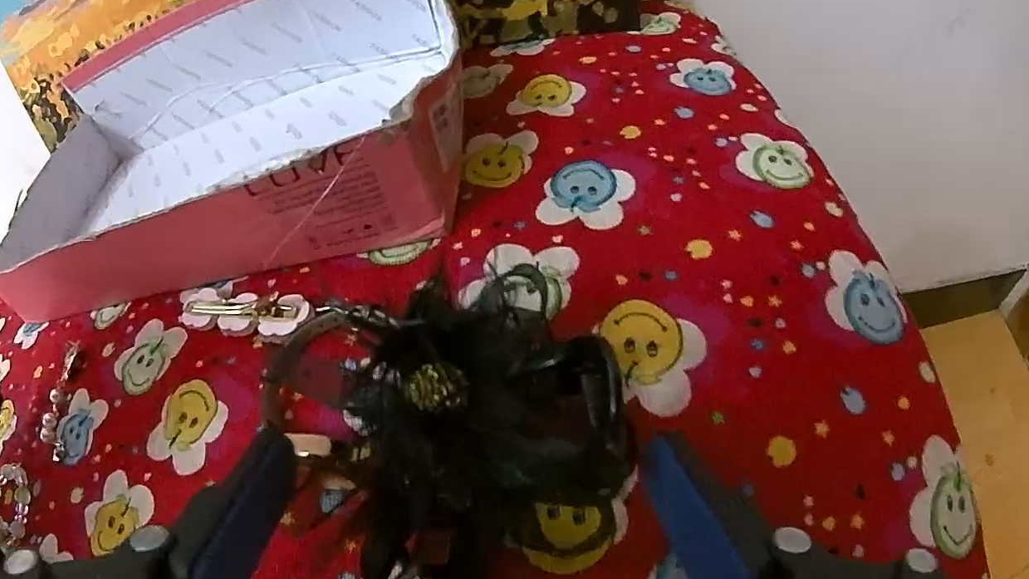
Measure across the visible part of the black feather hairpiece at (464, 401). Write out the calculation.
Real span ~ 7.2 cm
Opposite edges: (423, 285), (515, 543)
Span in the image = sqrt((515 - 423)**2 + (543 - 285)**2) = 274 px
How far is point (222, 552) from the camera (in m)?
0.071
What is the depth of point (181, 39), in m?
0.258
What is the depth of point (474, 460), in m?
0.107
